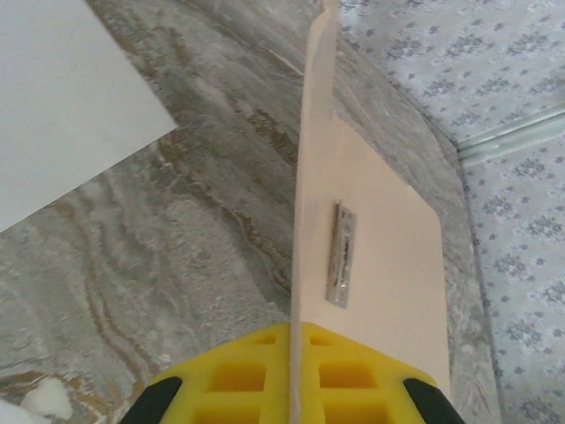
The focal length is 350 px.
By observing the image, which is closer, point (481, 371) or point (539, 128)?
point (481, 371)

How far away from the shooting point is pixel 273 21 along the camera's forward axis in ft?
1.162

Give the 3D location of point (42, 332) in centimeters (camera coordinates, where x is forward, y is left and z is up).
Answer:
(16.1, 11.5, -5.6)

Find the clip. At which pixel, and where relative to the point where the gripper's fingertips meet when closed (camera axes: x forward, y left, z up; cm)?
(340, 252), offset (22.0, -4.7, -0.1)

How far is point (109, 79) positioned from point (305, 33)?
25.1 cm

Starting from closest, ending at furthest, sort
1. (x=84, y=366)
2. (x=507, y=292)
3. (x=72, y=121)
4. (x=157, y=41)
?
(x=84, y=366) → (x=72, y=121) → (x=157, y=41) → (x=507, y=292)

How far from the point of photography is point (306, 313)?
0.869 ft

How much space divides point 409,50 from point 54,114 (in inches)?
19.01

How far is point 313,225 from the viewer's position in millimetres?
297

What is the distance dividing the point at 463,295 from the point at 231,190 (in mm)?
424

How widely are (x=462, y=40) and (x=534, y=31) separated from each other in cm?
9.5

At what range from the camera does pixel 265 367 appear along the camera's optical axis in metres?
0.068

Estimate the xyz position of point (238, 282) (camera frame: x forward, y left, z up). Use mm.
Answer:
(244, 34, -49)

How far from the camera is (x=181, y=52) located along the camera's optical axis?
0.856ft

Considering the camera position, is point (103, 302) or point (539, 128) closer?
point (103, 302)

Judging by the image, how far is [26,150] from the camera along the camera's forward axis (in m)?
0.175

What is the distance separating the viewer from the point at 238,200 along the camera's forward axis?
0.263m

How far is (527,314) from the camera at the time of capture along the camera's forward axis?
576 millimetres
